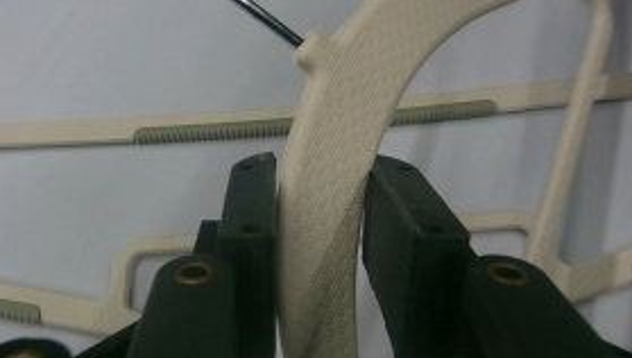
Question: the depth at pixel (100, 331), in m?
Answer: ~0.163 m

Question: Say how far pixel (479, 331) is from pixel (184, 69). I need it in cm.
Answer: ~18.7 cm

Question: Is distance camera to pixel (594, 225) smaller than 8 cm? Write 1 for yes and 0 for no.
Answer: 0

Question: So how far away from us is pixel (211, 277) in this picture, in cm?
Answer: ~7.1 cm

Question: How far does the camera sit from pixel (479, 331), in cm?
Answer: ~6.8 cm

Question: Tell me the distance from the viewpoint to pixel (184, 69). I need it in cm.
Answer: ~22.0 cm

